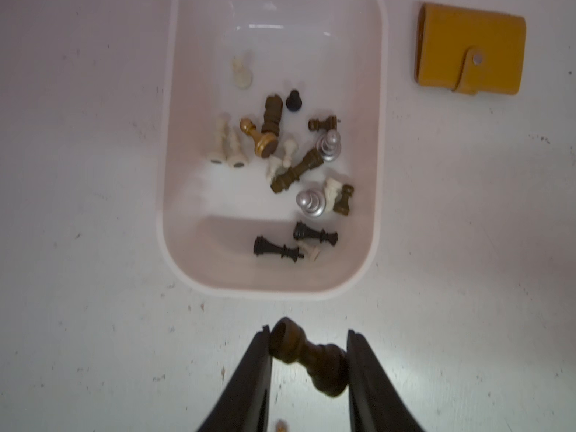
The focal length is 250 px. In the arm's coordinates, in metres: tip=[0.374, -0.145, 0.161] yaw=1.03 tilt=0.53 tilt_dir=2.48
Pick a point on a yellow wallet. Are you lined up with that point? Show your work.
Yellow wallet: pixel (468, 42)
Where the gripper would land: (306, 346)
Gap right in the image: about 0.171 m
Gap up in the image: about 0.210 m
Image right, in the arm's axes = (cos(yaw), sin(yaw)) = (cos(1.03), sin(1.03)) = (0.515, 0.857)
Image up, in the arm's axes = (-sin(yaw), cos(yaw)) = (-0.857, 0.515)
Move = gap right * image right + gap up * image up = 0.171 * (0.515, 0.857) + 0.210 * (-0.857, 0.515) = (-0.092, 0.255) m
Goal = tip + move = (0.374, -0.145) + (-0.092, 0.255) = (0.282, 0.110) m
Length of the move = sqrt((-0.092)^2 + 0.255^2) = 0.271 m
Lined up (within 0.02 m)? 0.271 >= 0.02, so no
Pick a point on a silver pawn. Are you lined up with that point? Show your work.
Silver pawn: pixel (328, 147)
Where the gripper would land: (306, 346)
Gap right in the image: about 0.032 m
Gap up in the image: about 0.111 m
Image right, in the arm's axes = (cos(yaw), sin(yaw)) = (cos(1.03), sin(1.03)) = (0.515, 0.857)
Image up, in the arm's axes = (-sin(yaw), cos(yaw)) = (-0.857, 0.515)
Move = gap right * image right + gap up * image up = 0.032 * (0.515, 0.857) + 0.111 * (-0.857, 0.515) = (-0.079, 0.085) m
Goal = tip + move = (0.374, -0.145) + (-0.079, 0.085) = (0.295, -0.060) m
Length of the move = sqrt((-0.079)^2 + 0.085^2) = 0.116 m
Lined up (within 0.02 m)? 0.116 >= 0.02, so no
